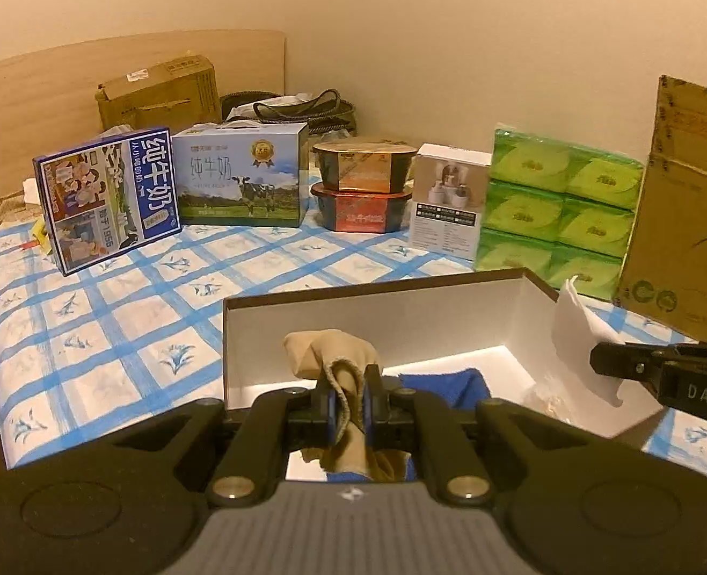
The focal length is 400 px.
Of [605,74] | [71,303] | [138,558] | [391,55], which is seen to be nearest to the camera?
[138,558]

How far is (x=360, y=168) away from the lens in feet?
2.44

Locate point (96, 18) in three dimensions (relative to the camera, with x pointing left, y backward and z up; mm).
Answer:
(943, -984, 972)

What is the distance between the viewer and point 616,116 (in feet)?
2.89

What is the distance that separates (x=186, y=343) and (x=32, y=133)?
116.9 centimetres

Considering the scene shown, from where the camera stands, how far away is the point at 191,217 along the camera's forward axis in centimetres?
81.2

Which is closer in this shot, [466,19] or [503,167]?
[503,167]

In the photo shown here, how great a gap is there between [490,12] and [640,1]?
492mm

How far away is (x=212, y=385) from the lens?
16.58 inches

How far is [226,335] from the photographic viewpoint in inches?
13.15

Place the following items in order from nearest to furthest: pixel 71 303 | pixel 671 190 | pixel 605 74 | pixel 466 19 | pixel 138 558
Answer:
pixel 138 558 < pixel 671 190 < pixel 71 303 < pixel 605 74 < pixel 466 19

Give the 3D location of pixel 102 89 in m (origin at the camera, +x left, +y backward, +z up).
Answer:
(0.836, -1.019, 0.650)

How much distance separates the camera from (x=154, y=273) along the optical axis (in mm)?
631

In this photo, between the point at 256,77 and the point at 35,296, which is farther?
the point at 256,77

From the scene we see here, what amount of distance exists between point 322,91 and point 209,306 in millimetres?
1348

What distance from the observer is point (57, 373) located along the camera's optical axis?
0.40 metres

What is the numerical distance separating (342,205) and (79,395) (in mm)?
582

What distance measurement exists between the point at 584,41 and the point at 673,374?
3.772 ft

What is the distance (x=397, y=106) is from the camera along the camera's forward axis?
137.3 centimetres

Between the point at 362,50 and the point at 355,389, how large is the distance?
1.57 m

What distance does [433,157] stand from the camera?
661mm

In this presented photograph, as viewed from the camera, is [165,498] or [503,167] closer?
[165,498]

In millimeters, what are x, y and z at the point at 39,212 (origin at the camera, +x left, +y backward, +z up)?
(904, -875, 207)
